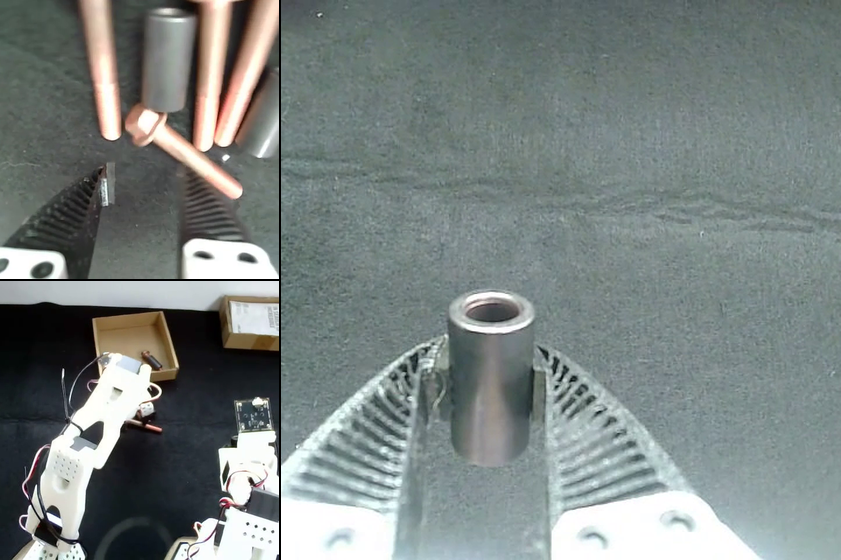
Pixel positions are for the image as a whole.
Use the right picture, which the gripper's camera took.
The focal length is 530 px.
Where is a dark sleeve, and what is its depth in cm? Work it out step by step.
Location: (490, 385)
Opposite edges: (483, 466), (493, 292)
Size in pixels = sqrt((493 - 483)^2 + (466 - 292)^2) = 174 px
True size: about 4.1 cm
Depth = focal length * true size / size in pixels = 530 * 4.1 / 174 = 12.5 cm
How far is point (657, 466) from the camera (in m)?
0.089
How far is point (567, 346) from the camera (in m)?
0.244
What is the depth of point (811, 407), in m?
0.263
